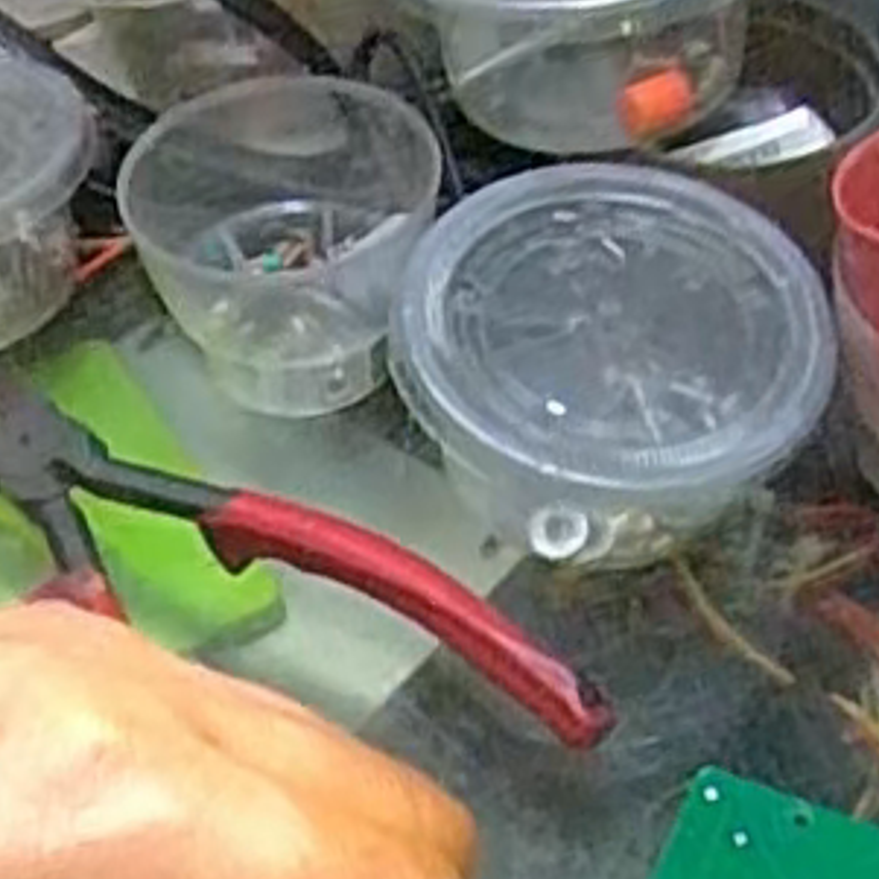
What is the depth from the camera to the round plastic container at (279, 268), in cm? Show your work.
Edge pixels: (285, 75), (285, 420)
True size parallel to the image plane: about 7.4 cm
Apparent size = 420 - 75 = 345 px
Focal length: about 1640 px
Distance = focal length * true size / apparent size = 1640 * 7.4 / 345 = 35.2 cm
